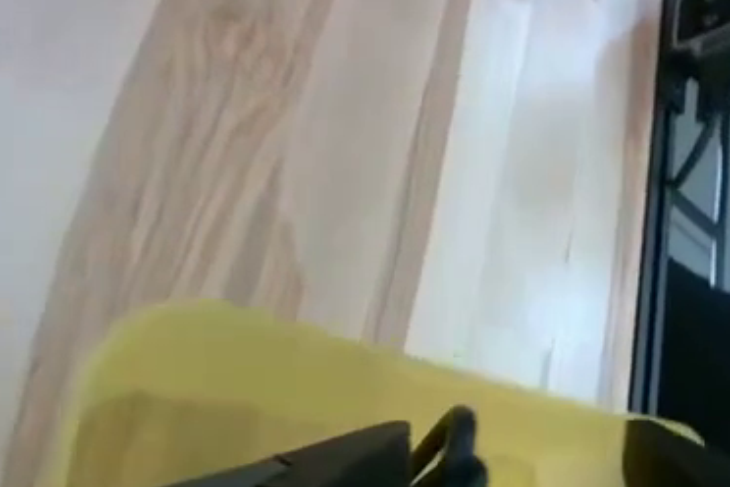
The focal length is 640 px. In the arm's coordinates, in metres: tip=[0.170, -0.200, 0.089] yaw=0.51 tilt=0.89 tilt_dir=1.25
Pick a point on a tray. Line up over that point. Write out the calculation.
Tray: at (199, 405)
Spot straight below the gripper: (259, 459)
Error right in the image: about -0.018 m
Error up in the image: about 0.015 m
Image right, in the arm's axes = (cos(yaw), sin(yaw)) = (cos(0.51), sin(0.51)) = (0.873, 0.488)
Image up, in the arm's axes = (-sin(yaw), cos(yaw)) = (-0.488, 0.873)
Move = error right * image right + error up * image up = -0.018 * (0.873, 0.488) + 0.015 * (-0.488, 0.873) = (-0.023, 0.004) m
New position = tip + move = (0.170, -0.200) + (-0.023, 0.004) = (0.147, -0.196) m
Distance to move = sqrt((-0.023)^2 + 0.004^2) = 0.023 m
Lined up before moving (within 0.02 m)? 0.023 >= 0.02, so no
